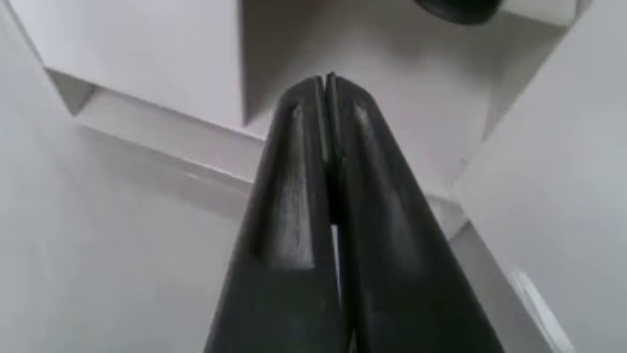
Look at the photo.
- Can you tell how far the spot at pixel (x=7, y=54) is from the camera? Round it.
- 33 inches.
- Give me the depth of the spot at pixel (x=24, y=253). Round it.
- 28 inches.
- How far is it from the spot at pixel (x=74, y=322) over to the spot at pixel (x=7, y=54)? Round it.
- 18 inches.
